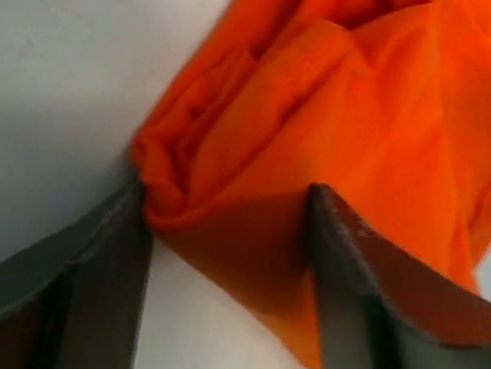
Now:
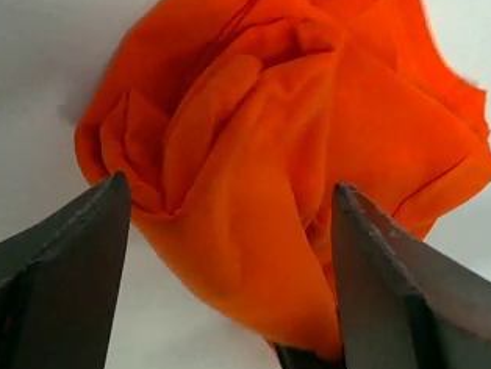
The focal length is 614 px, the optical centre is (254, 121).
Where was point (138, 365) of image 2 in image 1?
out of view
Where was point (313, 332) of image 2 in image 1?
out of view
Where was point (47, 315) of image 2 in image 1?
on the gripper
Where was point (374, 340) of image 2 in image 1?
on the gripper
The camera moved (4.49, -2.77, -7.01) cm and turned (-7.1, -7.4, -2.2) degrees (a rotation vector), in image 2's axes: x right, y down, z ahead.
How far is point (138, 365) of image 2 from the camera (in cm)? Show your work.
Match in image 1: out of view, so can't triangulate
Depth ~ 26.9 cm
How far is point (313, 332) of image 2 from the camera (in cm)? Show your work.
Match in image 1: out of view, so can't triangulate
Depth ~ 23.3 cm
